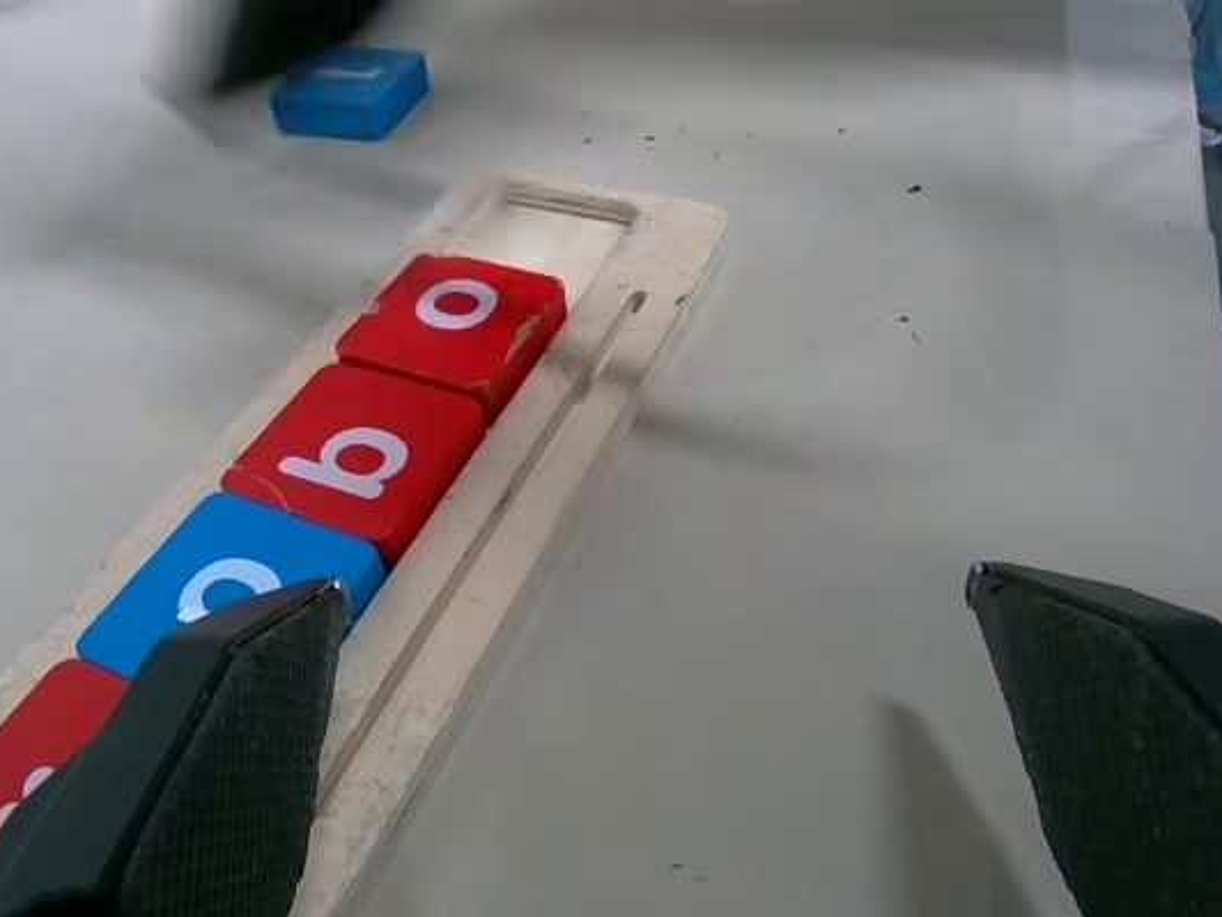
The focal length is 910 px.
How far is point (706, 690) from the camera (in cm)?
11.8
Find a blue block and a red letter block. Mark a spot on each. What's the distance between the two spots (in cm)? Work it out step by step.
Blue block: at (354, 93), depth ≈ 21.5 cm
Red letter block: at (460, 322), depth ≈ 15.3 cm
Offset in the image plane ≈ 7.9 cm
Depth offset = 21.5 − 15.3 = 6.2 cm
Distance = √(offset in the image plane² + depth offset²) = √(7.9² + 6.2²) = 10.0 cm
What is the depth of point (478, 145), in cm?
21.3
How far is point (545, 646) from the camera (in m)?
0.12
